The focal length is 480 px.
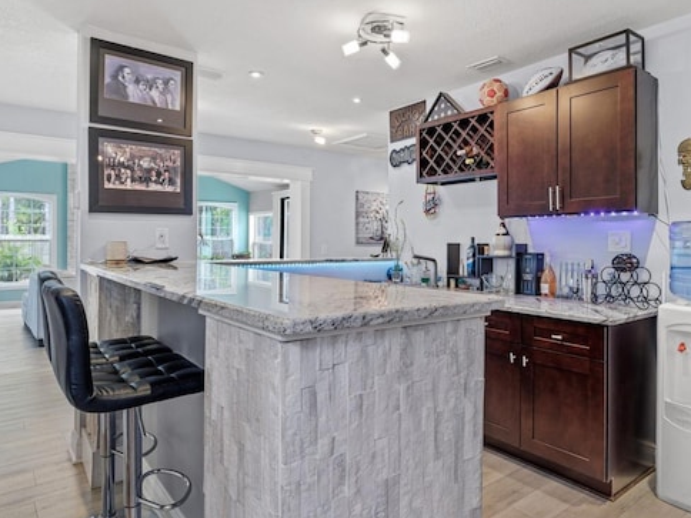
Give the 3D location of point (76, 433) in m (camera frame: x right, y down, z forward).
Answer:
(-1.54, 1.00, 2.84)

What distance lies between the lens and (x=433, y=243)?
4097 millimetres

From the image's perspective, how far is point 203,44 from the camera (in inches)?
121

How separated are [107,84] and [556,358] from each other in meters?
3.03

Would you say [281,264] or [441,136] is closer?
[441,136]

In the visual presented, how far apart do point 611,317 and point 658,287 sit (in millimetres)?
627

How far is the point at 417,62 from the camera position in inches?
129

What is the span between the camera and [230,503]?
1147 mm

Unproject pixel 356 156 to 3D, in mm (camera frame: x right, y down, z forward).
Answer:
(165, -1512, 6934)

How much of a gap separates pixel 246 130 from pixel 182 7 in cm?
297

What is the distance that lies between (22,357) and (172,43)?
13.0 feet

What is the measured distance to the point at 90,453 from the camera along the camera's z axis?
2.56 meters

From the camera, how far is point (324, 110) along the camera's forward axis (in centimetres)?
467

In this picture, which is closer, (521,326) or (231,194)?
(521,326)

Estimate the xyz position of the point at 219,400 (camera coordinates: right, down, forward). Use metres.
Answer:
(-0.31, 0.35, 1.20)

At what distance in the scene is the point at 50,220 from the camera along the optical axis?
894cm

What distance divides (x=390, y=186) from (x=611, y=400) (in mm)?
2760

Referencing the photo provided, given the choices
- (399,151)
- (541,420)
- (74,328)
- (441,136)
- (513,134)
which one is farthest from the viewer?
(399,151)

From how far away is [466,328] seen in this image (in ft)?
4.11

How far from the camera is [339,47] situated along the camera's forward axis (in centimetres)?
308

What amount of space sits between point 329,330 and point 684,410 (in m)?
2.15

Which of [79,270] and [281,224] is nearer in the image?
[79,270]

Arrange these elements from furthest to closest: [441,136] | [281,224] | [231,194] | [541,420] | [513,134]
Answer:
[231,194], [281,224], [441,136], [513,134], [541,420]
